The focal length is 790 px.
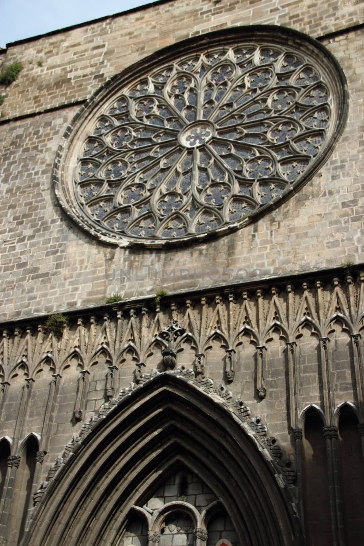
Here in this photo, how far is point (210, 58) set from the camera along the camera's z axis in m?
15.2

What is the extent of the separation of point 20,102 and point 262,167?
5861 millimetres

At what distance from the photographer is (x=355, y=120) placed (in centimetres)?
1240

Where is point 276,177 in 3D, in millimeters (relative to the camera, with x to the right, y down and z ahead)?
(1502, -1510, 12516)

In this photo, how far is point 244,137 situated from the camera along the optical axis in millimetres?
13547

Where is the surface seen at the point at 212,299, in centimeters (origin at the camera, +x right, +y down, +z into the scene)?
(43, 38, 1117)

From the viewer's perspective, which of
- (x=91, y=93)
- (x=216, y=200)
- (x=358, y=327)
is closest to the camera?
(x=358, y=327)

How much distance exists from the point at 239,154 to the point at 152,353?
4.12m

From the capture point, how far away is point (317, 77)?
13688 millimetres

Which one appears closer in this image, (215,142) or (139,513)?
(139,513)

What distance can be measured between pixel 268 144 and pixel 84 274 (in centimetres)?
375

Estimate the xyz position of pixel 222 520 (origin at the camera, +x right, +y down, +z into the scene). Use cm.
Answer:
(52, 315, 1002)

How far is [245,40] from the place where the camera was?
48.9 feet

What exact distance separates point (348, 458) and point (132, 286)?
432 centimetres

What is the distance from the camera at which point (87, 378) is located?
36.7ft

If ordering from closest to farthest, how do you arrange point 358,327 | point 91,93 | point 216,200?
point 358,327, point 216,200, point 91,93

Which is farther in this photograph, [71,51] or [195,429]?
[71,51]

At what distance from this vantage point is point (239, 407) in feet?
32.8

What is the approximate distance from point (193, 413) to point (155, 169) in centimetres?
506

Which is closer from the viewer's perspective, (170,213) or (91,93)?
(170,213)

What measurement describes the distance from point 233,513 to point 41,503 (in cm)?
248

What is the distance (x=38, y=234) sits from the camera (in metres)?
13.5

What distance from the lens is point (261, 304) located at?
35.5 feet
